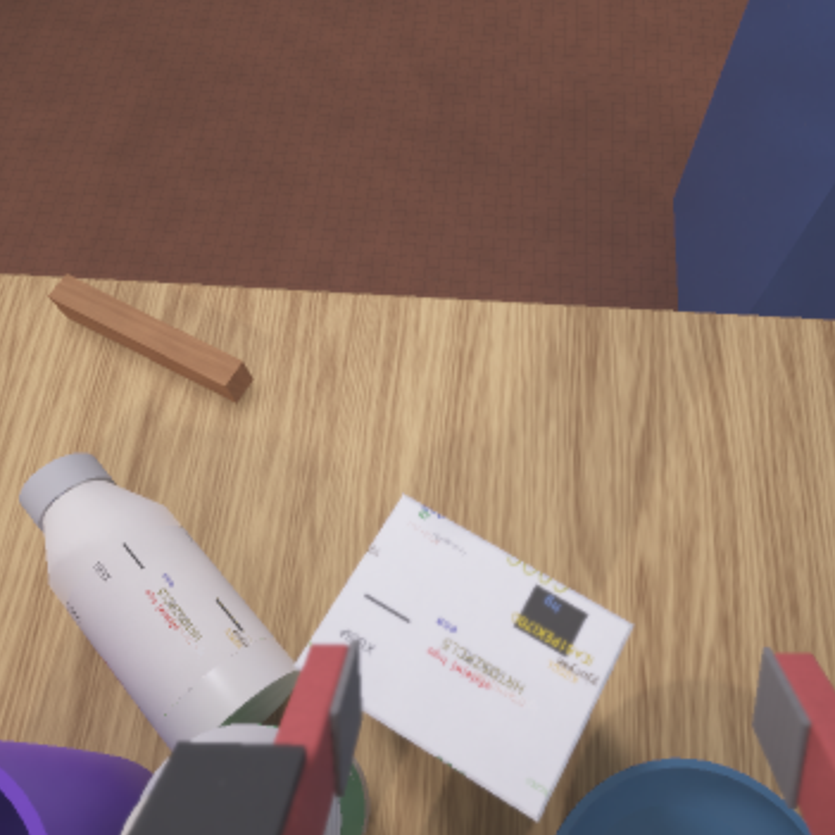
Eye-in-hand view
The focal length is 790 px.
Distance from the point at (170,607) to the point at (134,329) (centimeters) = 13 cm
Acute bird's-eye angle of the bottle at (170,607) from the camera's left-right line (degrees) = 48 degrees
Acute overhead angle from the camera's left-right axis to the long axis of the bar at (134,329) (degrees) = 29 degrees
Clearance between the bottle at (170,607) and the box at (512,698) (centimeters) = 2 cm
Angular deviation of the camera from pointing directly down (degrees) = 23 degrees
